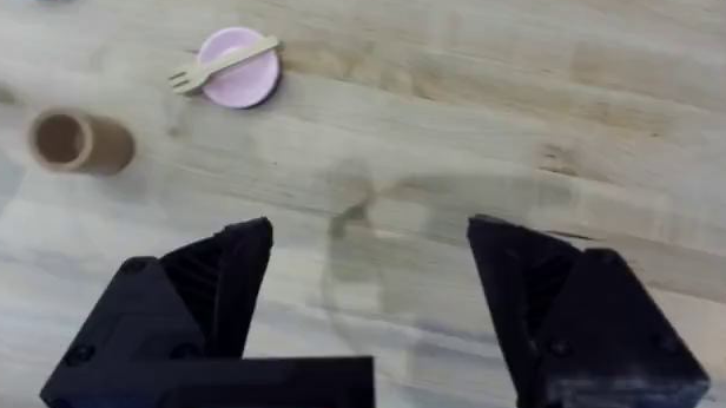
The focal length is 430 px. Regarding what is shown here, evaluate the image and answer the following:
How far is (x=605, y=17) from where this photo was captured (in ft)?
1.385

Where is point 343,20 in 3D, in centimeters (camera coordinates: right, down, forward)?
(-1.9, -18.3, 42.8)

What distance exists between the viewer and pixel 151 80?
0.433 m

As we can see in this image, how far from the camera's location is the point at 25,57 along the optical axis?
1.431 feet

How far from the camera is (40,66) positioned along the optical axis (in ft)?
1.430

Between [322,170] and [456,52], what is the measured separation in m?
0.178

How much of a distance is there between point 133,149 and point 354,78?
0.232m

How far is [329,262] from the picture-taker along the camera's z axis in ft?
1.411

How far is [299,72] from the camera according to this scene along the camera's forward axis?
0.429 m

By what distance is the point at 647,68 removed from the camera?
0.422m

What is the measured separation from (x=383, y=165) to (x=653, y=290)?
294mm

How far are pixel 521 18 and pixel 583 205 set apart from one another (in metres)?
0.196

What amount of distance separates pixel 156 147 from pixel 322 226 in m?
0.185

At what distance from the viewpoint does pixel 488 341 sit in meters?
0.427

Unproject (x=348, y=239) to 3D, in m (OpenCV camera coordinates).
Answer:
(-0.015, 0.036, 0.430)

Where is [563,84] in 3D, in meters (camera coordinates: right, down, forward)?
(0.199, -0.119, 0.423)

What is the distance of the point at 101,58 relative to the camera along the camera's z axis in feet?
1.425

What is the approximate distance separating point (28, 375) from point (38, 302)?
7.4cm
